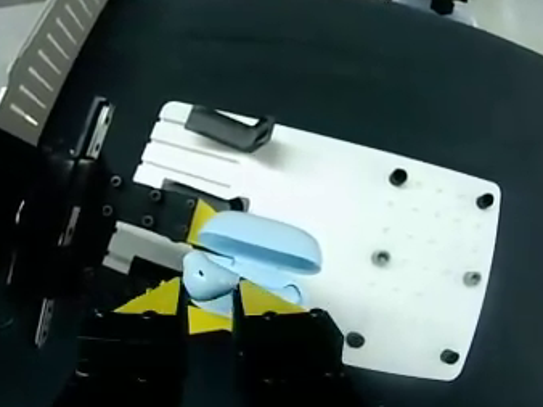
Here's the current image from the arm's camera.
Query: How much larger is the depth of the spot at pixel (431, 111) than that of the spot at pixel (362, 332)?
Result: It's 0.039 m farther away.
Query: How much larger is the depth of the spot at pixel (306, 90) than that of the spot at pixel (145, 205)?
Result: It's 0.134 m farther away.
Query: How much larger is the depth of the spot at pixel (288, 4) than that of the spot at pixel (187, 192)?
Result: It's 0.069 m farther away.
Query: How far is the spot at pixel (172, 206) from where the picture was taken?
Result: That's 0.140 m.
